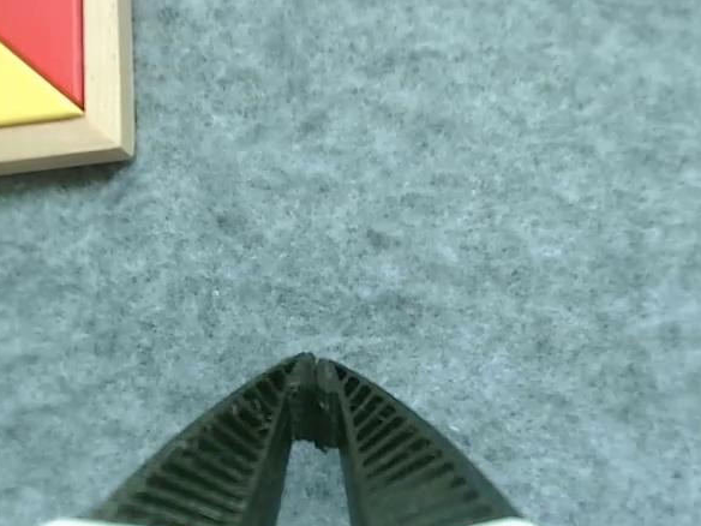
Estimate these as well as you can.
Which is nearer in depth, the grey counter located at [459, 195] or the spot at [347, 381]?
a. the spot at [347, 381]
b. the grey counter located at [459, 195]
a
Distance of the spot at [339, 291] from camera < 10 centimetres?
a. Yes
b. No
b
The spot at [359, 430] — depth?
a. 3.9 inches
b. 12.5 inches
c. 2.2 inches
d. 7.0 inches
a
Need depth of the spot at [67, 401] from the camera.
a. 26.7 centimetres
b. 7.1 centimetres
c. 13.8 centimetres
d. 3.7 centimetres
c
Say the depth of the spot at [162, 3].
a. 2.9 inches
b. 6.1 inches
b
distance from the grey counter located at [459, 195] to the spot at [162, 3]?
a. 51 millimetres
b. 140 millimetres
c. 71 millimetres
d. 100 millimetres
d
